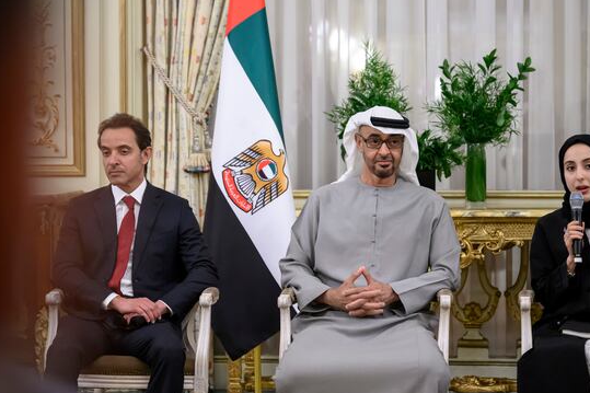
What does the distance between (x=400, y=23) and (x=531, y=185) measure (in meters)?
1.37

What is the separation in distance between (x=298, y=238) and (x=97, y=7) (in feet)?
8.33

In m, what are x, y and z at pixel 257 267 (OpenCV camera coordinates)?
(-0.19, 0.37, 5.03)

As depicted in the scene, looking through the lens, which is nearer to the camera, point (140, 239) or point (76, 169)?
point (140, 239)

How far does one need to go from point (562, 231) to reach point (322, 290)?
3.78 ft

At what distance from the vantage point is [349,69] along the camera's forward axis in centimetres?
633

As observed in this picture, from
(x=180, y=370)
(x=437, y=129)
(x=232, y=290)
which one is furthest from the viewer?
(x=437, y=129)

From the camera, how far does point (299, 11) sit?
641 centimetres

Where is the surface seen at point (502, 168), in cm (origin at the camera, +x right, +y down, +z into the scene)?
(135, -19, 625)

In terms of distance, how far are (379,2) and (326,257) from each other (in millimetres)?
2404

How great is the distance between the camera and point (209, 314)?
428cm

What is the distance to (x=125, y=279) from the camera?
455cm

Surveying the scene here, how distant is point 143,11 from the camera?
632 cm

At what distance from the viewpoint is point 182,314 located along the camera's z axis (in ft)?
14.6

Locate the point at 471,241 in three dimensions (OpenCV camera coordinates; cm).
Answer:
(101, 26, 550)

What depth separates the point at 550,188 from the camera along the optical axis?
20.5ft

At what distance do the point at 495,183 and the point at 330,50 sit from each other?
4.57 ft

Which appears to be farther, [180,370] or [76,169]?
[76,169]

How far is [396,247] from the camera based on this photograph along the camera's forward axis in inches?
179

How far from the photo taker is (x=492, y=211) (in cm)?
553

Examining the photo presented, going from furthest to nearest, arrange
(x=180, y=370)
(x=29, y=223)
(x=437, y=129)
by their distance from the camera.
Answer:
(x=437, y=129), (x=180, y=370), (x=29, y=223)

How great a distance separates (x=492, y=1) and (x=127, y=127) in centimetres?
286
